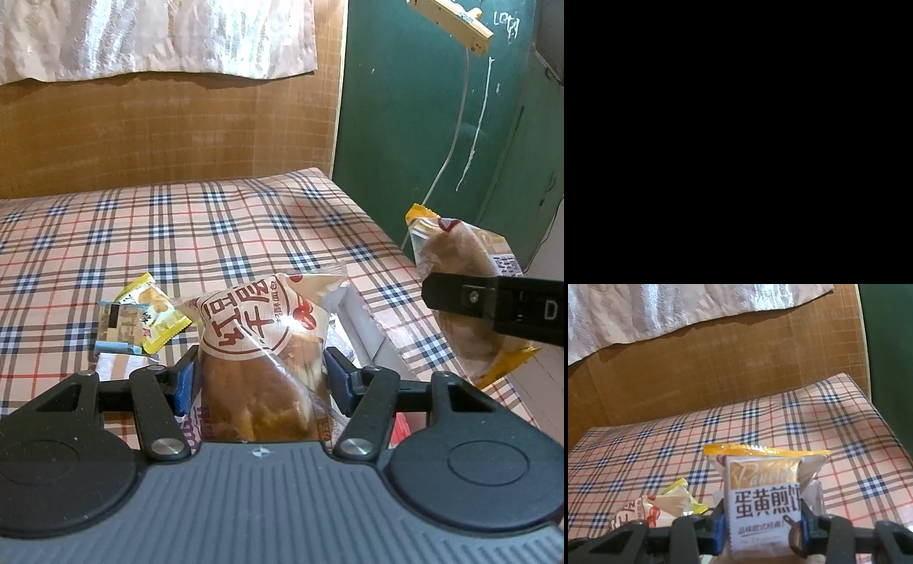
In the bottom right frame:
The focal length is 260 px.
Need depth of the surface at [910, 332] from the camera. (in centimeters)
50.0 cm
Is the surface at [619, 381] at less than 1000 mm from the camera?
Yes
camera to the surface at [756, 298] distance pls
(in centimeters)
69.7 cm
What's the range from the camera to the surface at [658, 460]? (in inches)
20.4 in
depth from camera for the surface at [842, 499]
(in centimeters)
32.4 cm
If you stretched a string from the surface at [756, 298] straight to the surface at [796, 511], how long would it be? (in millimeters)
712 mm
